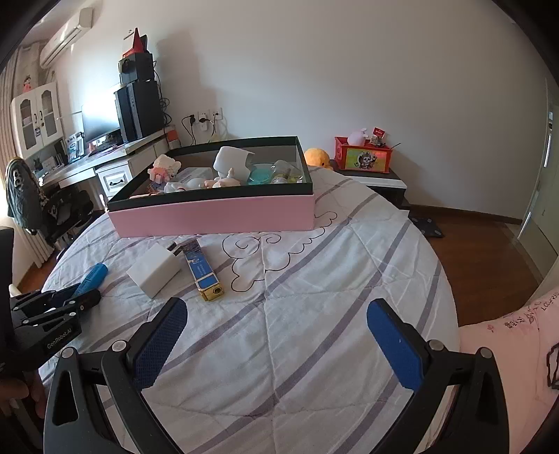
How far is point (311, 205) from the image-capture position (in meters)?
0.229

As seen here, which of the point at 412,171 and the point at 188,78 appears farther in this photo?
the point at 412,171

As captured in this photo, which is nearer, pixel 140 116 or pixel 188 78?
pixel 140 116

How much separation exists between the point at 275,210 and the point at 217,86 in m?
1.309

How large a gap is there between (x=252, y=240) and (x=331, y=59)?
132.9 cm

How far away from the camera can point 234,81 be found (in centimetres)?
105.2

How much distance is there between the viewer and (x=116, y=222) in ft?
0.804

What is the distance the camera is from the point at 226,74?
1.024m

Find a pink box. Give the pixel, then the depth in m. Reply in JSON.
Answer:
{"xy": [216, 214], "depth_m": 0.238}

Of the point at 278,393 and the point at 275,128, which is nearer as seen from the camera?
the point at 278,393

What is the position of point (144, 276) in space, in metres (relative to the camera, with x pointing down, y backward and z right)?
(0.035, -0.176, -0.125)

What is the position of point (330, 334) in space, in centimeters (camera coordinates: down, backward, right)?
(7.0, -14.4, 4.1)

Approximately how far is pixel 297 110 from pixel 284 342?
4.409 ft

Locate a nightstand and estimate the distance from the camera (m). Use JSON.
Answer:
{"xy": [370, 176], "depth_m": 1.113}

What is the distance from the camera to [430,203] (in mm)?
1455

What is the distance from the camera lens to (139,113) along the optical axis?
90.0cm

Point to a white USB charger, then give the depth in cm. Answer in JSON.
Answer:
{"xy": [153, 270], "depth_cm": 18.0}

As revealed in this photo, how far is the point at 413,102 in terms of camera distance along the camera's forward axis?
100.1cm

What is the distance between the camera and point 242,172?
0.956 ft

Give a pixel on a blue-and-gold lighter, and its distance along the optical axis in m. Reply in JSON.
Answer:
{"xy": [204, 274], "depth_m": 0.185}

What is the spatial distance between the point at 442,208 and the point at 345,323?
1.948 m
